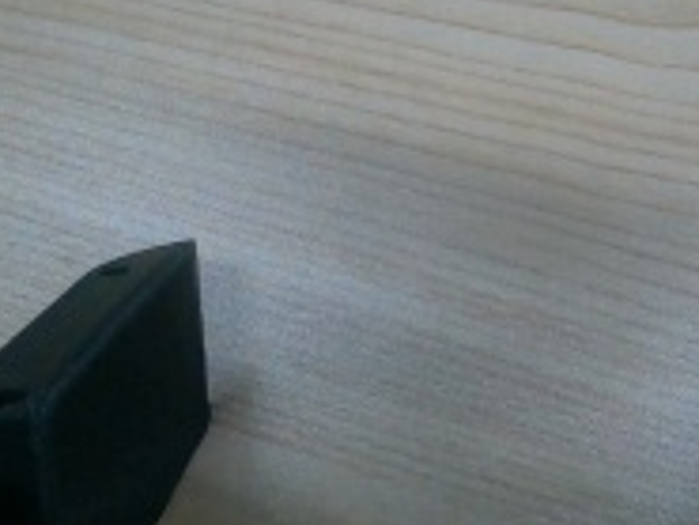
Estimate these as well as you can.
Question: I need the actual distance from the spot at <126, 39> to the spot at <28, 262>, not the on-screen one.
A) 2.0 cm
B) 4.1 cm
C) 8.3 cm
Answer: B

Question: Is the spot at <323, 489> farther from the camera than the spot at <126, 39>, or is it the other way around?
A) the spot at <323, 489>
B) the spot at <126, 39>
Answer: B

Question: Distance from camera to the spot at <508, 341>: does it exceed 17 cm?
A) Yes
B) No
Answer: B

